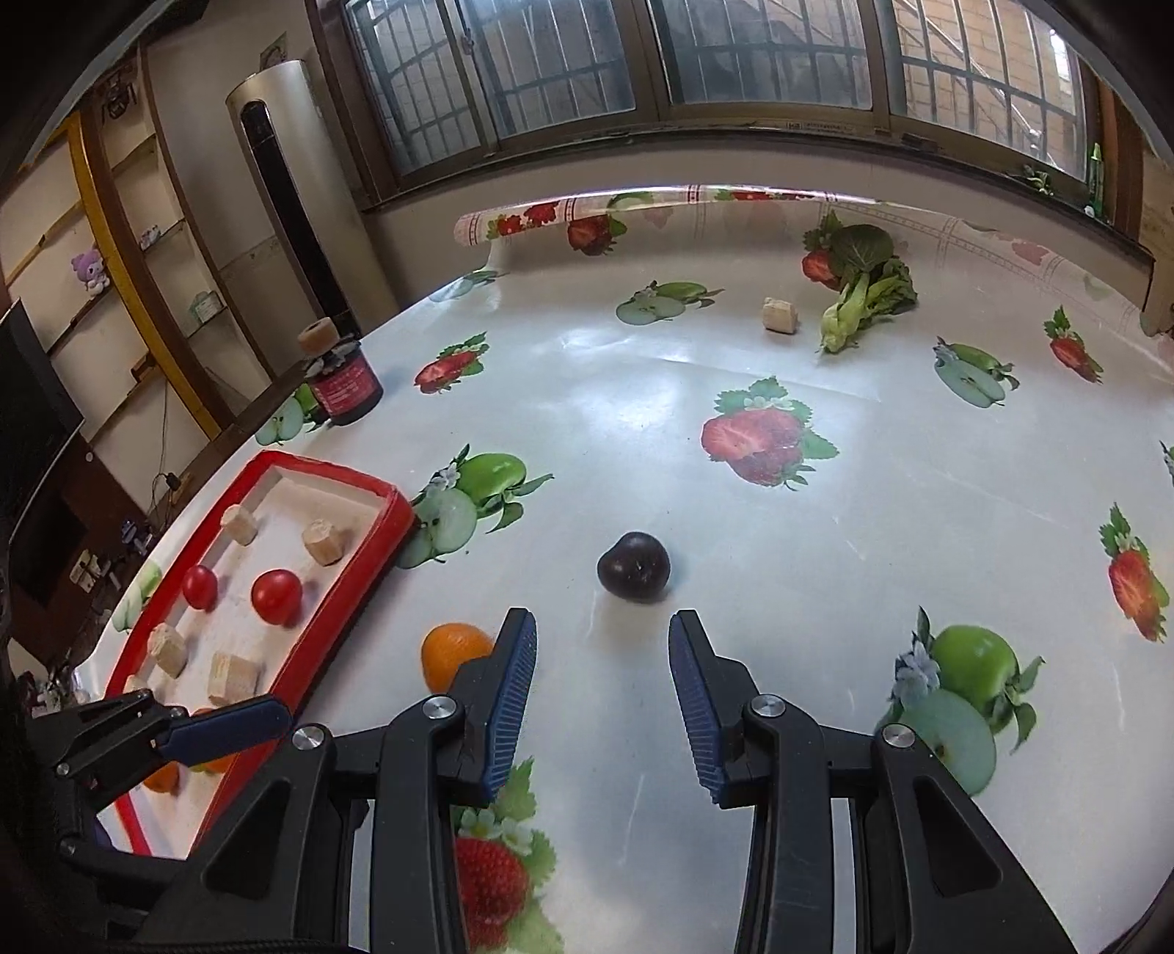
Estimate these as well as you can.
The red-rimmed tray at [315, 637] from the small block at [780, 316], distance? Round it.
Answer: 35 centimeters
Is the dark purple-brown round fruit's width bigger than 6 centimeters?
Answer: No
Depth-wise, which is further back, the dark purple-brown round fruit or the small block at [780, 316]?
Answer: The small block
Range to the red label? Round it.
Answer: 33 centimeters
